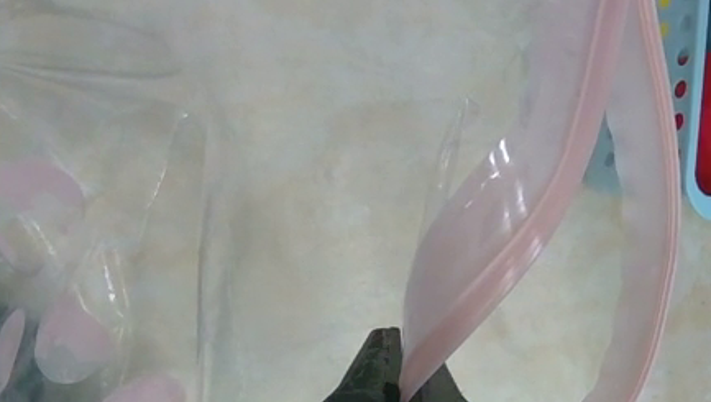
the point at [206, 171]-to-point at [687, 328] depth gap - 0.102 m
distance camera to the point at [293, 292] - 0.335 m
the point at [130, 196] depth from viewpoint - 0.309 m
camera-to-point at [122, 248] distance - 0.308 m
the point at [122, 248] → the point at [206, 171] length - 0.049 m
